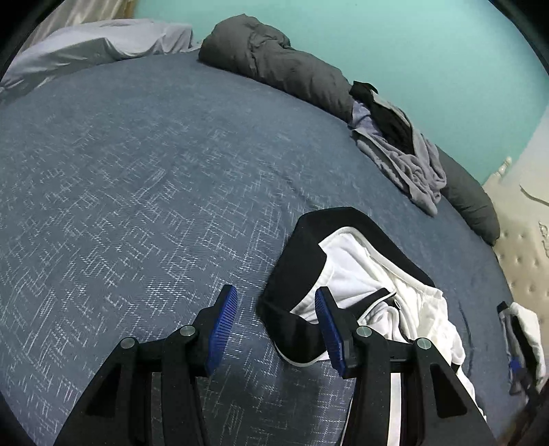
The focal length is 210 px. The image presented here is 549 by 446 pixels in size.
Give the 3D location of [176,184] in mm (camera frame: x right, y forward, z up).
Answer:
(-98, 189, 48)

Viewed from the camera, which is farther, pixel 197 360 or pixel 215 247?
pixel 215 247

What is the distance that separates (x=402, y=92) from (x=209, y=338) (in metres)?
1.33

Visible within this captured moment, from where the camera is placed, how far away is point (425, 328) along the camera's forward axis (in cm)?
17.2

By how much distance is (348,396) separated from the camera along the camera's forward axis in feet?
0.43

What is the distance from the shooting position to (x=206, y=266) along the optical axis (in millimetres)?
153

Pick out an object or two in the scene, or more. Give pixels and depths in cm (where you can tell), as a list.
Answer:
- blue bed (137, 206): 15.4 cm
- white-and-black jacket (357, 274)

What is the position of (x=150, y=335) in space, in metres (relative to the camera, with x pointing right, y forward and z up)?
(-0.078, 0.105, -0.064)

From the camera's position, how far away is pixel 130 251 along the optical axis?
130 millimetres

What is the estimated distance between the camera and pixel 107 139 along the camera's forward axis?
180mm

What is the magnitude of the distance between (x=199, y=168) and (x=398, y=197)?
450 mm

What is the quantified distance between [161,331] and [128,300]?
0.100 ft

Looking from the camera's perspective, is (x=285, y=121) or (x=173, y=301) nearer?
(x=173, y=301)

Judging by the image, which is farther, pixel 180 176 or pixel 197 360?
pixel 180 176

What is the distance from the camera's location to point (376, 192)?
39.4cm

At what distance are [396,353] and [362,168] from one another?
456mm

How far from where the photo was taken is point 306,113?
557mm

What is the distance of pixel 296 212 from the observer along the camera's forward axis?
239mm
